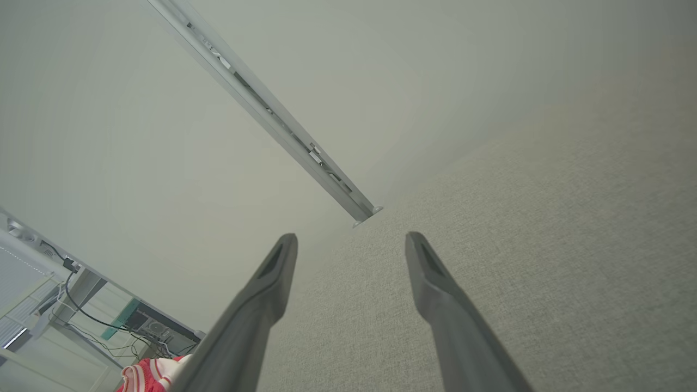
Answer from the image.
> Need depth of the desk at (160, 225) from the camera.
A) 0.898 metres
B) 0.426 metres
A) 0.898 metres
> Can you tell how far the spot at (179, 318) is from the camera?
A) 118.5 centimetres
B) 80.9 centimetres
A) 118.5 centimetres
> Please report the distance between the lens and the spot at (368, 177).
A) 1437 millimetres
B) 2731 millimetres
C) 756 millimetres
C) 756 millimetres
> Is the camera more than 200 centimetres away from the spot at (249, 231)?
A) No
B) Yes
A) No
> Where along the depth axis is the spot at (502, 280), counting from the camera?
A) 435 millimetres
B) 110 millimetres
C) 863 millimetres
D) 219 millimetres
D) 219 millimetres
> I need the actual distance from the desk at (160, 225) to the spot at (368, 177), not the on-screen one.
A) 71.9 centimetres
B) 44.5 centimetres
A) 71.9 centimetres
